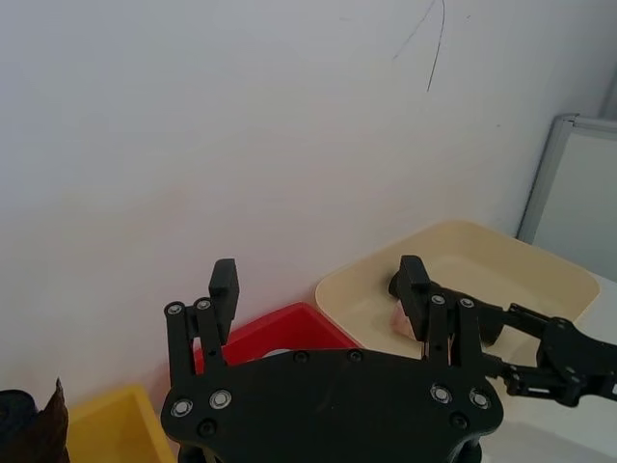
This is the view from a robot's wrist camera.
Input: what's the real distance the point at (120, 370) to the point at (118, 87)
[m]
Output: 0.28 meters
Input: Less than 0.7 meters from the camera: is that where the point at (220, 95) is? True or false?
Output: true
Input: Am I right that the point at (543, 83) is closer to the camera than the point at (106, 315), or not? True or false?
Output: false
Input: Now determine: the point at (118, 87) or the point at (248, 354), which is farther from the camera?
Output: the point at (248, 354)
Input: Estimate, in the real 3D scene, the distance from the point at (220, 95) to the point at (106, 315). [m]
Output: 0.23 meters
